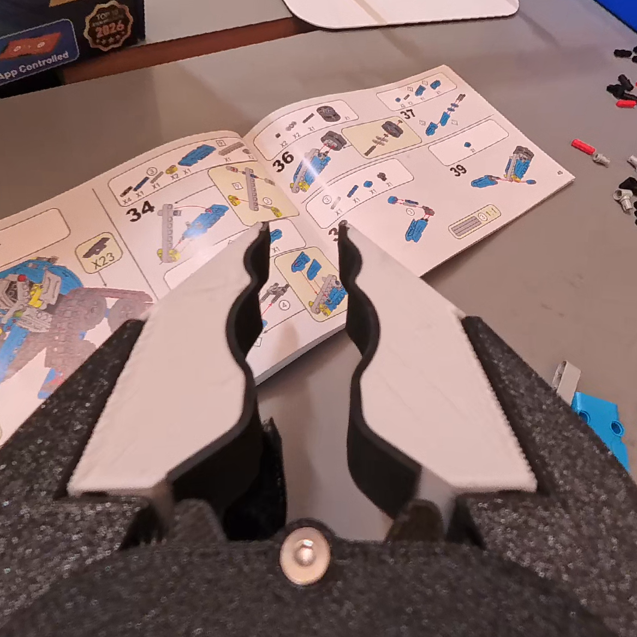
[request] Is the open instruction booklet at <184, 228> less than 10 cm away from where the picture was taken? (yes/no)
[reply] no
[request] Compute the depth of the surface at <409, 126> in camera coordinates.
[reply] 27.4 cm
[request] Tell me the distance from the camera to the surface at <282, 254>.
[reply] 20.4 cm
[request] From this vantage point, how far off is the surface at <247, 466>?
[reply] 7.7 cm
